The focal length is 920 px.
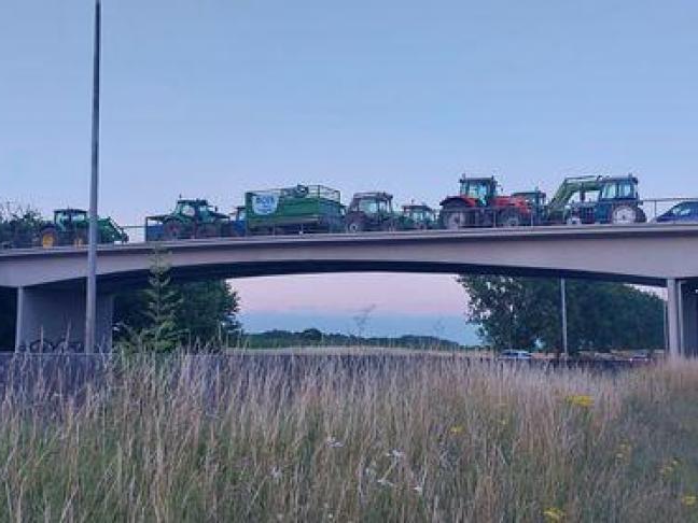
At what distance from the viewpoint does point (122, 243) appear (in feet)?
158

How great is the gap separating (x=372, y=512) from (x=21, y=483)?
1817mm

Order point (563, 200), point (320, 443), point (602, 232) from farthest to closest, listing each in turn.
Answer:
point (563, 200) > point (602, 232) > point (320, 443)

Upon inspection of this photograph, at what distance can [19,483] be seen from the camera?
15.2 ft

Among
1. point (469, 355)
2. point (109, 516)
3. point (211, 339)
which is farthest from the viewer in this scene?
point (469, 355)

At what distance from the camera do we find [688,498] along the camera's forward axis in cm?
715

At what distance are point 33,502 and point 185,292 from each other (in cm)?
5944

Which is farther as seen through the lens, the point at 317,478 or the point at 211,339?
the point at 211,339

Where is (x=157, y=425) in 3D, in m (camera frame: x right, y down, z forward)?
(-1.12, 0.97, 5.40)

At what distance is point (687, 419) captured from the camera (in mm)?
16846

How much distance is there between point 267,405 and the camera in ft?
21.9

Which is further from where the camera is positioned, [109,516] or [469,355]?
[469,355]

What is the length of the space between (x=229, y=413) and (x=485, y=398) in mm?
3801

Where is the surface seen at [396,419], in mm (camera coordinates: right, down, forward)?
(371, 1221, 7092)

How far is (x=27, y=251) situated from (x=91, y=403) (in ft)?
156

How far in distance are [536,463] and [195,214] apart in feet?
149

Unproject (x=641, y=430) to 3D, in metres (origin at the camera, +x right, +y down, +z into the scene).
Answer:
(3.82, 2.22, 11.97)

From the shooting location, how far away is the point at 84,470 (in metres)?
4.92

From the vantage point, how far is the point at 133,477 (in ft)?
15.0

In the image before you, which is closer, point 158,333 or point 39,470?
point 39,470

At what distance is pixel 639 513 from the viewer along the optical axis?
640 centimetres

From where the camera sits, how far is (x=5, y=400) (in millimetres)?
5756

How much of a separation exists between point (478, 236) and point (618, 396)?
86.7 ft
